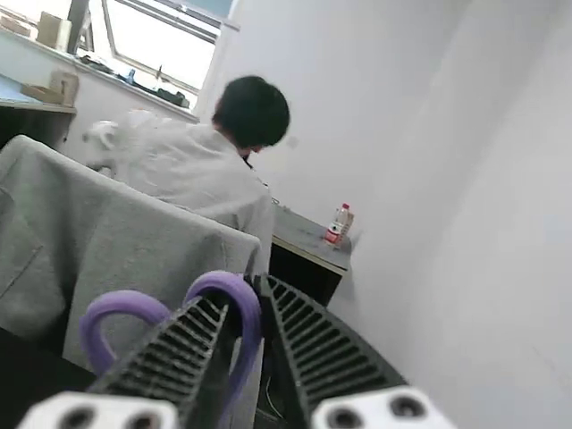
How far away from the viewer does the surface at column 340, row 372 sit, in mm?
87 millimeters.
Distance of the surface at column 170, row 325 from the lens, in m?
0.101 meters.
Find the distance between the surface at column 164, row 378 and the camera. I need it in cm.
8.6 centimeters.
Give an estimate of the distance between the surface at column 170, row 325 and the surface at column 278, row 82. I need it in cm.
216.0 centimeters.
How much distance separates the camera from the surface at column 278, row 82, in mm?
2142 millimeters.
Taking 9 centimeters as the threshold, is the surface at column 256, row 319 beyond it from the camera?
Yes.
